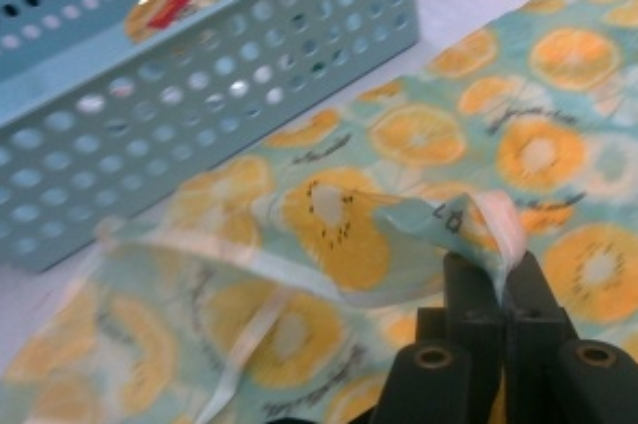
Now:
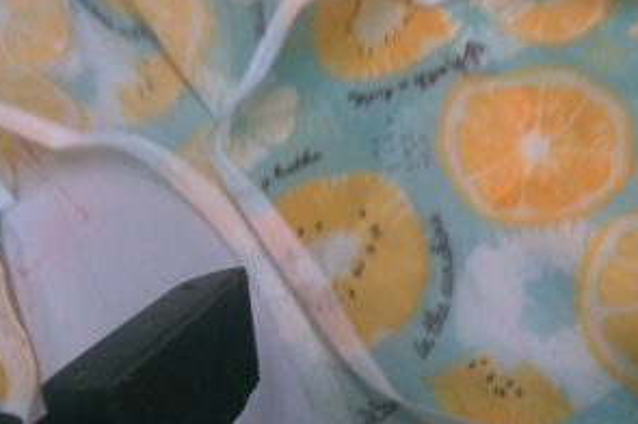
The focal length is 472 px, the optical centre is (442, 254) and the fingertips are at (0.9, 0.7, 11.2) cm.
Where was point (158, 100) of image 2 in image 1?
[146, 395]
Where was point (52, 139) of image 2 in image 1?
out of view
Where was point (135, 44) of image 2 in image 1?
[131, 352]
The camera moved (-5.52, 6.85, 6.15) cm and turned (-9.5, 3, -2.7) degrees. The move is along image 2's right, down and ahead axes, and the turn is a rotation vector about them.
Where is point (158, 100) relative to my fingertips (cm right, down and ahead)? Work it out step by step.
Match in image 1: (146, 395)
Lens distortion: small
With the camera's turn undone = (146, 395) rotated by (9.5, -3, 2.7) degrees = (116, 302)
Parallax in y = 302 - 100 = 202 px
Pixels from centre = 302 - 254 = 48 px
Depth = (focal length × move down - pixels from centre × move ahead) / parallax = (472 × 6.85 - 48 × 6.15) / 202 = (3233.2 - 295.2) / 202 = 2938 / 202 = 14.5 cm
Right of the camera = (x - centre x) × depth / focal length = (158 - 442) × 14.5 / 472 = -8.7 cm
Down from the camera = (y - centre y) × depth / focal length = (100 - 254) × 14.5 / 472 = -4.7 cm
From the fingertips = (right, down, depth) - fingertips = (-8.7, -4.7, 14.5) - (0.9, 0.7, 11.2) = (-9.6, -5.4, 3.3) cm
Between the fingers? no
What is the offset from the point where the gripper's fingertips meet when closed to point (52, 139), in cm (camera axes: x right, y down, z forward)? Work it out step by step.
Match in image 1: out of view, so can't triangulate
Depth by eye ≈ 13.6 cm
Right of the camera ≈ -11.4 cm
Down from the camera ≈ -3.4 cm
From the fingertips = (right, down, depth) - fingertips = (-11.4, -3.4, 13.6) - (0.9, 0.7, 11.2) = (-12.3, -4.1, 2.4) cm
Between the fingers? no
